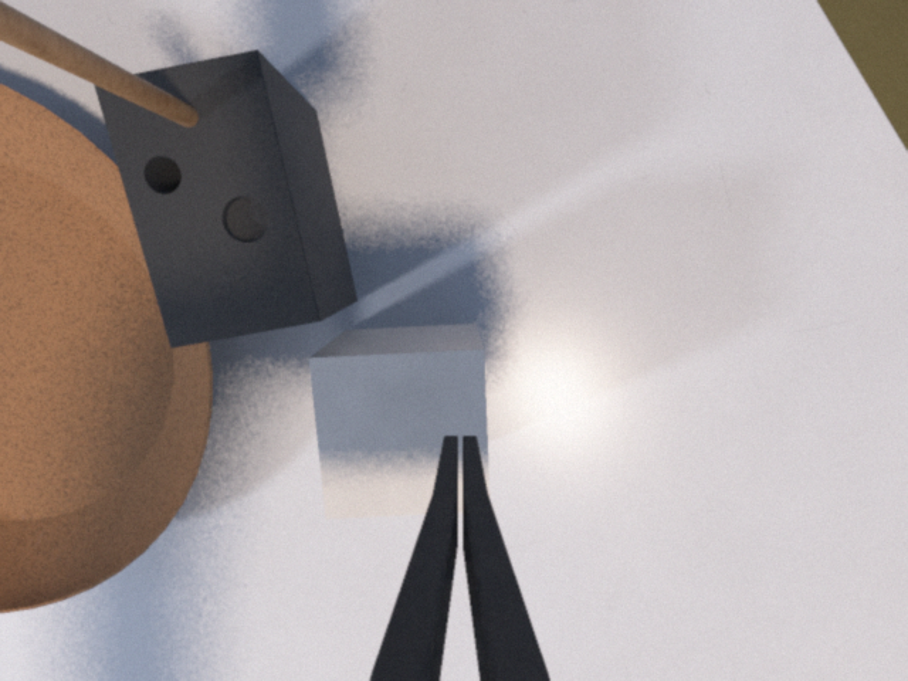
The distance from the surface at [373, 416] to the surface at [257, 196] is 8 centimeters.
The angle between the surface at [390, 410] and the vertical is 90°.
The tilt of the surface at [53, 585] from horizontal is 50°.
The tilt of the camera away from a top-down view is 10°.
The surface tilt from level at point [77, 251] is 0°.
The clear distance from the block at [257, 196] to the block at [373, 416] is 1 centimeter.
